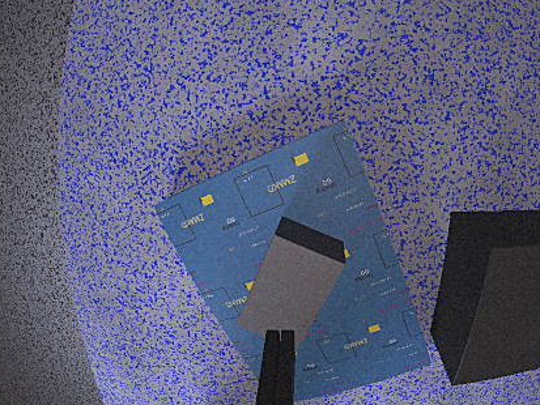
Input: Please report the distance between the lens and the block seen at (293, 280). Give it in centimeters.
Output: 18.7
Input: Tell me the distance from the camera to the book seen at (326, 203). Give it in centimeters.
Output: 20.6
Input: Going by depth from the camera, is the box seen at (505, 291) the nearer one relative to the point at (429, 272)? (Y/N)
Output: Y.
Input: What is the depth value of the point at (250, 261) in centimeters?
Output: 22.7
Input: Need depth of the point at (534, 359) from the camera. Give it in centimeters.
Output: 16.1
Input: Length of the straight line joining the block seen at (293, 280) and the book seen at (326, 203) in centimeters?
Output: 5.5
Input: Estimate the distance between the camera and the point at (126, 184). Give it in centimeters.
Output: 25.2
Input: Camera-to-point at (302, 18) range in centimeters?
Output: 19.4
